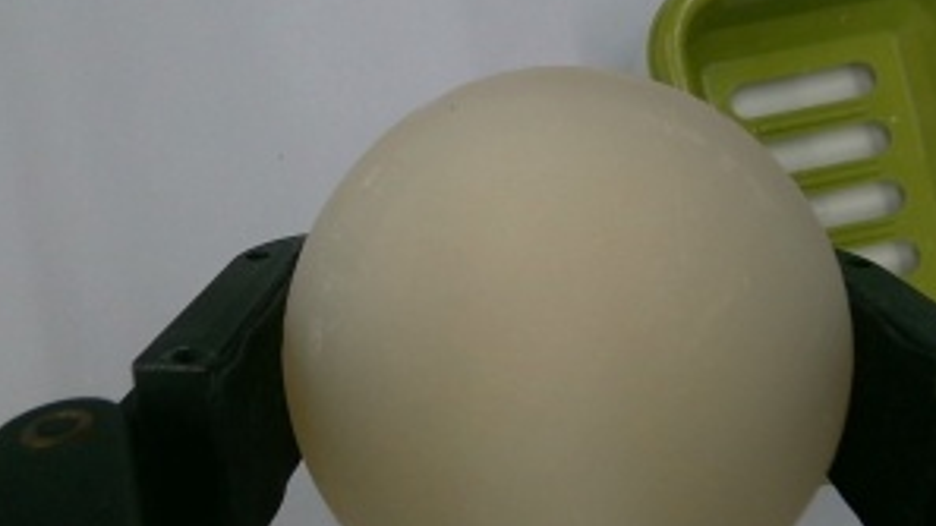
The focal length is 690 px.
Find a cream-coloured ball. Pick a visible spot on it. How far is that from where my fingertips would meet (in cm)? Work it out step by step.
Where the fingertips would meet: at (532, 266), depth: about 11.2 cm
Cream-coloured ball: at (568, 319), depth: about 6.4 cm
Forward = object depth - fingertip depth = 6.4 - 11.2 = -4.8 cm
Right of the fingertips: about 0.0 cm
Down from the fingertips: about 0.2 cm
Total distance = sqrt(forward^2 + right^2 + down^2) = sqrt((-4.8)^2 + 0.0^2 + 0.2^2) = 4.8 cm
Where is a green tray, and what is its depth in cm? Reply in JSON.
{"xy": [855, 45], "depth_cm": 19.3}
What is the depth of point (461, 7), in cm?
20.8
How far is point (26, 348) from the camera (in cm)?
20.2
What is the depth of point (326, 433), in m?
0.071
